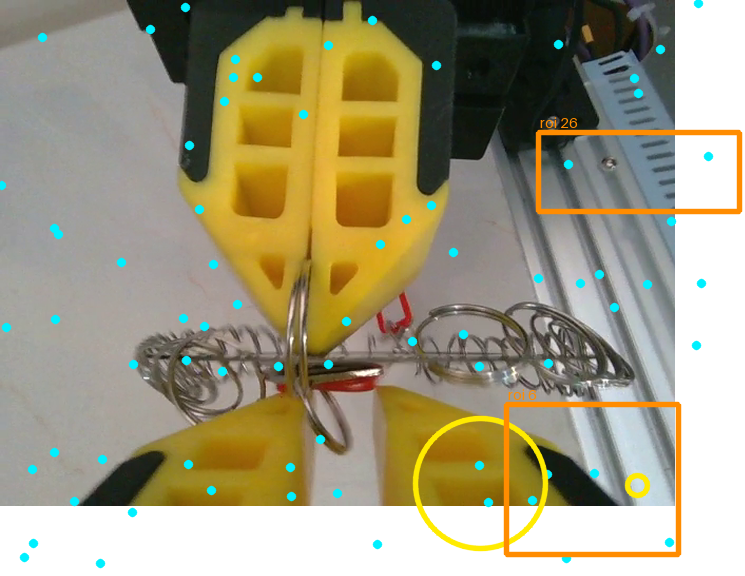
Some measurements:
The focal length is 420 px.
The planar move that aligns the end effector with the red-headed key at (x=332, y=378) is 0 centimetres left and 1 centimetre up.
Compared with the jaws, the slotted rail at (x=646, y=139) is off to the right.
